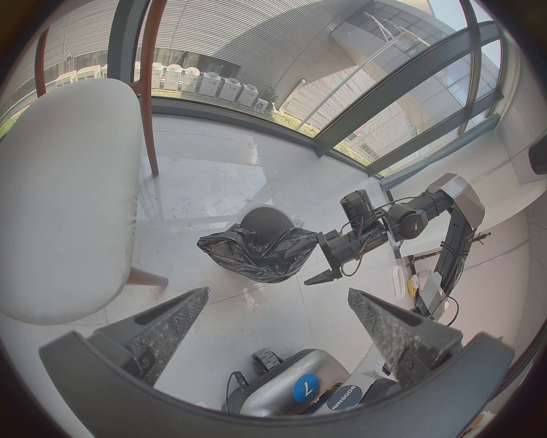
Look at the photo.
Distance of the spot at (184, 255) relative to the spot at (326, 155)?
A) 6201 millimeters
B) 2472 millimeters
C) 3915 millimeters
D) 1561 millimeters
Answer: D
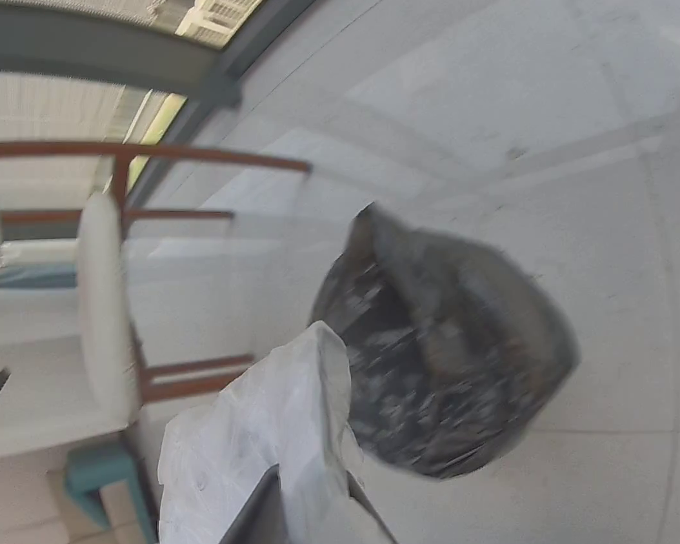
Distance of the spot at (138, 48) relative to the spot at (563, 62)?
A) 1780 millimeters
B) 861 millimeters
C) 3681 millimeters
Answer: B
